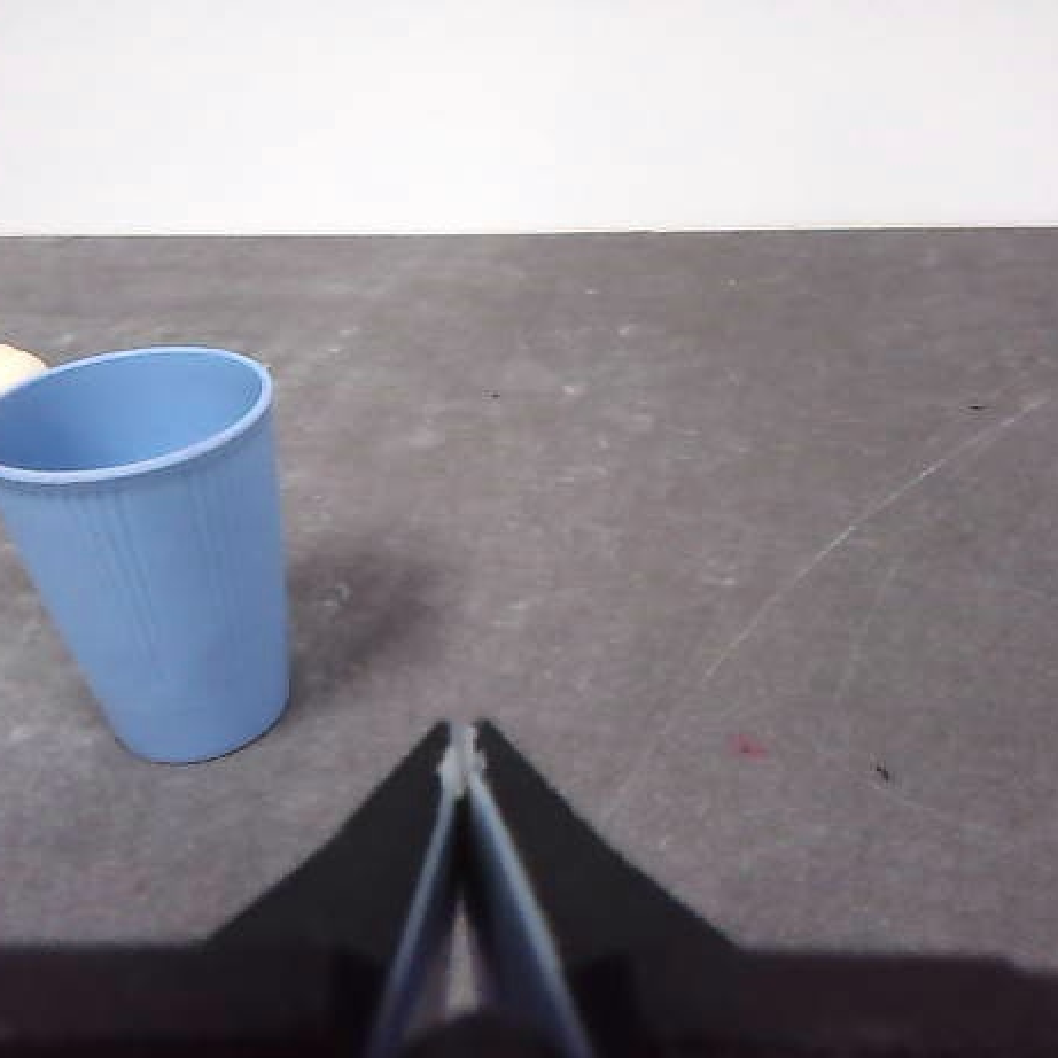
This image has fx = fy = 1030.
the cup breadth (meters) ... 0.07
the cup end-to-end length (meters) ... 0.12
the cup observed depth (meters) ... 0.29
